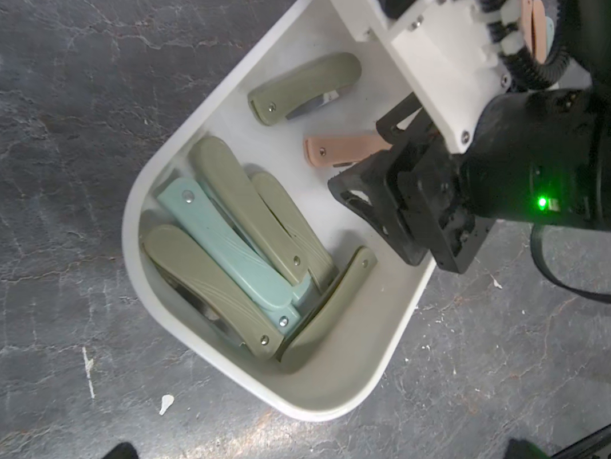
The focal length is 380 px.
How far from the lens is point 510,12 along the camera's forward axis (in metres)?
0.142

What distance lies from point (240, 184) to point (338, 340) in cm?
11.6

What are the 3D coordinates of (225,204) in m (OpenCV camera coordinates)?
(-0.046, -0.013, 0.228)

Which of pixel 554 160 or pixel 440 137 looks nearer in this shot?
pixel 554 160

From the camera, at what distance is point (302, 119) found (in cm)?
28.4

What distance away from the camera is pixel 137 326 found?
218mm

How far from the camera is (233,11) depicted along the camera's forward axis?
0.262m

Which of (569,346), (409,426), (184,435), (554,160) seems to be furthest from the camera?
(569,346)

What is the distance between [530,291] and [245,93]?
365mm

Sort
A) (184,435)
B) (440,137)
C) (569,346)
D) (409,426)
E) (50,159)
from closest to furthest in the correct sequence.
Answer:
(440,137)
(50,159)
(184,435)
(409,426)
(569,346)

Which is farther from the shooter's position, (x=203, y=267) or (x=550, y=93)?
(x=203, y=267)

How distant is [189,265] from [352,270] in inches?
4.31

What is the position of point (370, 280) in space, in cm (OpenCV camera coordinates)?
(4.7, 3.5, 27.5)

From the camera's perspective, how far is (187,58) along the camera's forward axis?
0.244 metres

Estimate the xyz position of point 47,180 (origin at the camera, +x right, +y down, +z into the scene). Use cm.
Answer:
(-13.1, -2.3, 20.2)

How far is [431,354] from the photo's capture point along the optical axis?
33.4 centimetres

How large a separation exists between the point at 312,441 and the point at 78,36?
275 mm

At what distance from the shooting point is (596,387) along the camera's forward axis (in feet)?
1.590

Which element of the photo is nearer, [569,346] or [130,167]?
[130,167]

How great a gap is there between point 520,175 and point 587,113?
0.031m

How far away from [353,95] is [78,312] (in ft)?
0.772

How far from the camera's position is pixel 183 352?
0.751 feet

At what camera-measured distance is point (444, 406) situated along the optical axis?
338mm
